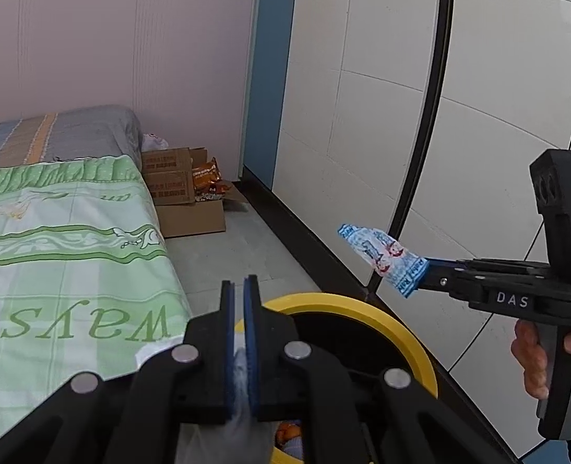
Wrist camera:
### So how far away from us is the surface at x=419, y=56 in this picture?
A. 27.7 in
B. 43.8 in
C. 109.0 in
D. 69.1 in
A. 27.7 in

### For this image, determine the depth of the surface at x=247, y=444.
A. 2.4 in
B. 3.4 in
B. 3.4 in

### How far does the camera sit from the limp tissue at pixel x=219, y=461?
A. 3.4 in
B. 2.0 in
A. 3.4 in

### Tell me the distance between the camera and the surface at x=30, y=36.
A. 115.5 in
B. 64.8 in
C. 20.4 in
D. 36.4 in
D. 36.4 in

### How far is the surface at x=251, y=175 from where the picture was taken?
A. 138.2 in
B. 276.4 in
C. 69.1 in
C. 69.1 in

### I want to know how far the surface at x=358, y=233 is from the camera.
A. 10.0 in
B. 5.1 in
A. 10.0 in

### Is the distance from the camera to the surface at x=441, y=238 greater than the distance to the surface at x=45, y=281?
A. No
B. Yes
B. Yes

